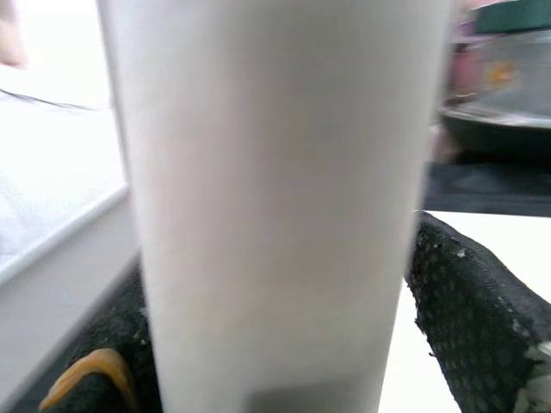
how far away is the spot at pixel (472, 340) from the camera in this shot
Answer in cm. about 6.1 centimeters
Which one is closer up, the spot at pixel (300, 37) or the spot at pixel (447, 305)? the spot at pixel (300, 37)
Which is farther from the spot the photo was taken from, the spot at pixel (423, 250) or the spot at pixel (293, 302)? the spot at pixel (423, 250)
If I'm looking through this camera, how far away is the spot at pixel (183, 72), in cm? about 4.8 centimeters
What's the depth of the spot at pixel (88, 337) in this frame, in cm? about 5.8 centimeters
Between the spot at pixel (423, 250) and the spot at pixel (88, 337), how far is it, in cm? about 6.7 centimeters
